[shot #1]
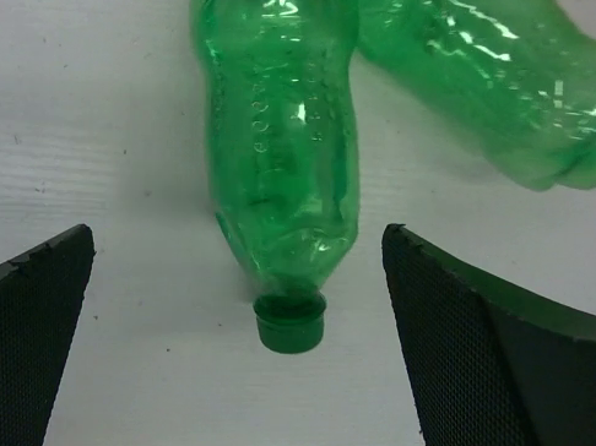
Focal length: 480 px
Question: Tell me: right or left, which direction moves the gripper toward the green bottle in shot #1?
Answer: right

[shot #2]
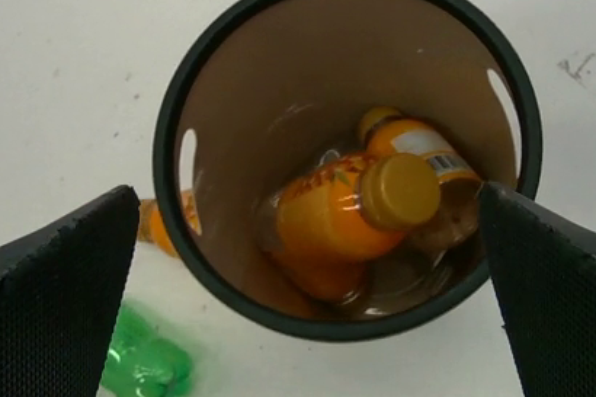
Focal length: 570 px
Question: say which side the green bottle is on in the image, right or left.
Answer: left

